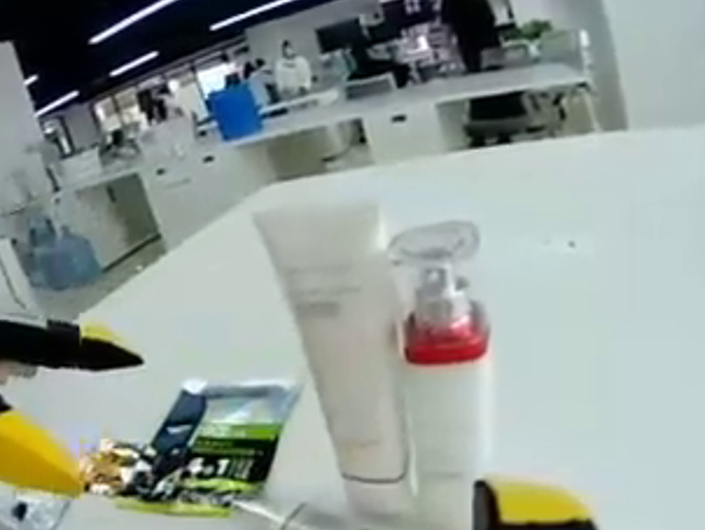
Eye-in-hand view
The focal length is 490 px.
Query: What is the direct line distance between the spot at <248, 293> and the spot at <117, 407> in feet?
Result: 0.8 feet.
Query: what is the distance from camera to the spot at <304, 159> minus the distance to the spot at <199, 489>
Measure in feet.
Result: 10.4 feet.
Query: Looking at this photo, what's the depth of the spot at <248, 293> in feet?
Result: 2.1 feet.
